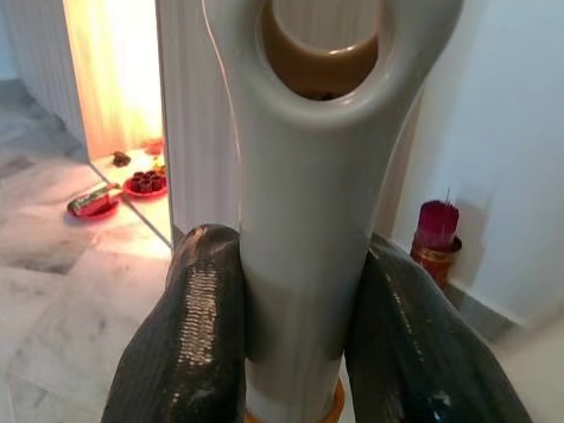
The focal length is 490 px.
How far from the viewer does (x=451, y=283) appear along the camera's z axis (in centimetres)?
120.0

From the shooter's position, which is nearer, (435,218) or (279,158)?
(279,158)

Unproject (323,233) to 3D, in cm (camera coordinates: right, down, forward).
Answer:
(0.6, 0.3, 7.0)

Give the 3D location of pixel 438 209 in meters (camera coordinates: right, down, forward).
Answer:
(0.330, -0.003, 1.040)

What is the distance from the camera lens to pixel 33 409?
91.6cm

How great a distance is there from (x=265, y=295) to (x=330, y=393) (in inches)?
1.42

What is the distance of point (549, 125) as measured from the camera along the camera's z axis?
0.921 meters

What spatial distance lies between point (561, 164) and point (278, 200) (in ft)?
3.288

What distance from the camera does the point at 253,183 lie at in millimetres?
72

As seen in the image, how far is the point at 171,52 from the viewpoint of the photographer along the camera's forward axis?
1.027 metres

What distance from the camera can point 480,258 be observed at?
1.125 meters

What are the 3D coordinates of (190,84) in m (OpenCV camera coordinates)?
(-0.190, -0.263, 1.006)

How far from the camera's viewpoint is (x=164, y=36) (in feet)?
3.386

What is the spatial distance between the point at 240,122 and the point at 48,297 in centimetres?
126.2

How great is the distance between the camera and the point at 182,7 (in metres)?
0.941

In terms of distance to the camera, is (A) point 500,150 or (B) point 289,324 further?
(A) point 500,150

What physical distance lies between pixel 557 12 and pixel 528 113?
17.5cm

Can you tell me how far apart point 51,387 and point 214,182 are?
1.770ft

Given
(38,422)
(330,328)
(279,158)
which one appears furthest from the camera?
(38,422)

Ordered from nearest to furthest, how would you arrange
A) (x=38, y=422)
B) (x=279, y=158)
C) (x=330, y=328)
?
(x=279, y=158), (x=330, y=328), (x=38, y=422)

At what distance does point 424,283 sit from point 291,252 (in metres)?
0.024

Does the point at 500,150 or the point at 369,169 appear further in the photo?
the point at 500,150

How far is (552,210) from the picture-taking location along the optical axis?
96.0 centimetres
